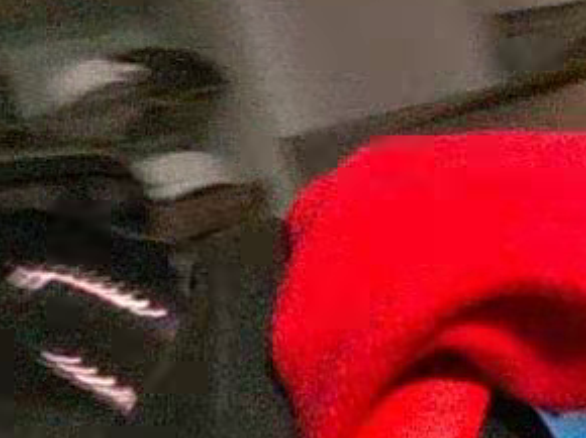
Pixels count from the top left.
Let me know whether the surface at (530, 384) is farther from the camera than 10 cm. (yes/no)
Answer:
No.
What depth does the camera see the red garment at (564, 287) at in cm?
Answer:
5.9 cm.
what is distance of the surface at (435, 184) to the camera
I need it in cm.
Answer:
6.7 cm.
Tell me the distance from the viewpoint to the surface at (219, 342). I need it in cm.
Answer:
6.5 cm.
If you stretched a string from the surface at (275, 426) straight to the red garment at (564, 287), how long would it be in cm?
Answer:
2.2 cm.
